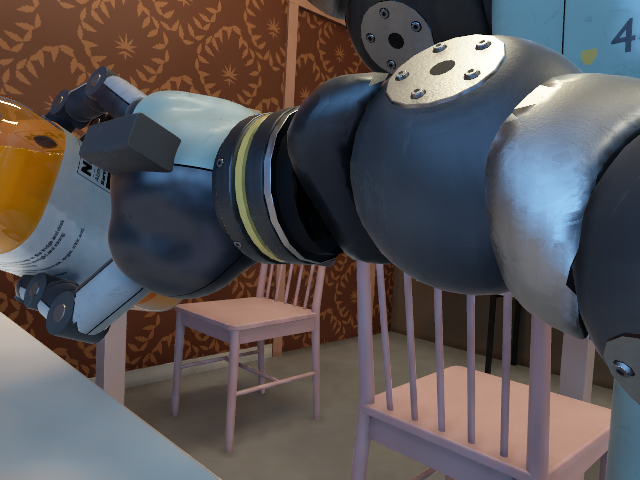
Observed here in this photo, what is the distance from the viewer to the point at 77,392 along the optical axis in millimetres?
300

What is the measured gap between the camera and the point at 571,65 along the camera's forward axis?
5.07 inches

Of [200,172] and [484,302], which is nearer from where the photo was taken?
[200,172]

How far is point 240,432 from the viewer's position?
75.31 inches

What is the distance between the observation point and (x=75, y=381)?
1.044 ft

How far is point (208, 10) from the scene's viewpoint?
2.444 m

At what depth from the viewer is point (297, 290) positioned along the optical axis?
6.886 feet

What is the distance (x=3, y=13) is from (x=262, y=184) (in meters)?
2.210

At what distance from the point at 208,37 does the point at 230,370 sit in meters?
1.637

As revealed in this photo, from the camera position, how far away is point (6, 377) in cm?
31.9

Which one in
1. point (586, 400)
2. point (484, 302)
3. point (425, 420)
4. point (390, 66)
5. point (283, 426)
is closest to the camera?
point (390, 66)

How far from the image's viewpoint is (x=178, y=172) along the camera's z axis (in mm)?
185

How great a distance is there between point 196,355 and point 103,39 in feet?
5.029

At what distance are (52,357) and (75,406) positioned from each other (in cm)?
10.1

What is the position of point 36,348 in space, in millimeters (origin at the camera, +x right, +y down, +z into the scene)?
(-217, 83, 382)

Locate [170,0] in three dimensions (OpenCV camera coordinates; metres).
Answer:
(-0.691, -1.107, 2.304)

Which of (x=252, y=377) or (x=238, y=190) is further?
(x=252, y=377)

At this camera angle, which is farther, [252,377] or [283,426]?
[252,377]

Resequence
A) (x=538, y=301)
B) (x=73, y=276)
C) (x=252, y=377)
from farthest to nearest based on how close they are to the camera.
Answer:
(x=252, y=377), (x=73, y=276), (x=538, y=301)

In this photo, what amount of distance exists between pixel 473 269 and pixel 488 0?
25.7cm

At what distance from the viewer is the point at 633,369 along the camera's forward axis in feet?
0.305

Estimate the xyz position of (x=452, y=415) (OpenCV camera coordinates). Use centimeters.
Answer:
(27.6, 36.6, 103.9)

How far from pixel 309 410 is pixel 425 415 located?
1215 millimetres
